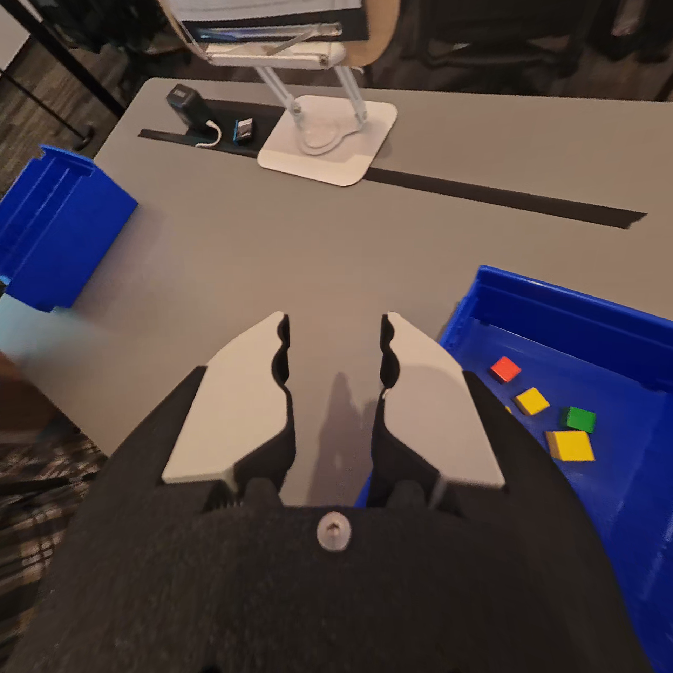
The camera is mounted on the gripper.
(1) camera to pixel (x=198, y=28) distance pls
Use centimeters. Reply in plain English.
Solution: The depth at pixel (x=198, y=28) is 37.1 cm.
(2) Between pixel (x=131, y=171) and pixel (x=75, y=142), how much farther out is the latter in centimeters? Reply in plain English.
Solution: Measured from the camera, pixel (x=75, y=142) sits behind pixel (x=131, y=171) by 175.1 cm.
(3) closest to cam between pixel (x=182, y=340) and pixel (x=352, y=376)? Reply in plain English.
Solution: Of pixel (x=182, y=340) and pixel (x=352, y=376), the camera is closer to pixel (x=352, y=376).
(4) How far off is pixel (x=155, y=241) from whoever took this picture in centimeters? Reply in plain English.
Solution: From the look of it, pixel (x=155, y=241) is 55.9 cm from the camera.
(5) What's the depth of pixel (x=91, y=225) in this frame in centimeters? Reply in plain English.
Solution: In this image, the depth of pixel (x=91, y=225) is roughly 55.0 cm.
